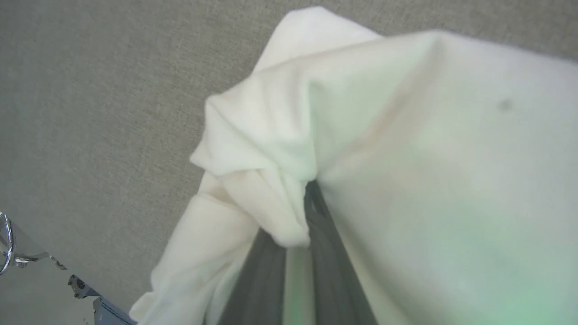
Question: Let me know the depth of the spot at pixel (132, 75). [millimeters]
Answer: 123 mm

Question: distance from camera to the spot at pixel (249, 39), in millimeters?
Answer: 106 mm

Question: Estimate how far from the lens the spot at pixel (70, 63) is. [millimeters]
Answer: 135 mm

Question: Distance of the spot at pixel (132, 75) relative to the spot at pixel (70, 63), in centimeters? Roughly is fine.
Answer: 5 cm

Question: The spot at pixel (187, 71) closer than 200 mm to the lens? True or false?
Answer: true

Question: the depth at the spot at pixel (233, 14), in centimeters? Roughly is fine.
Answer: 11 cm

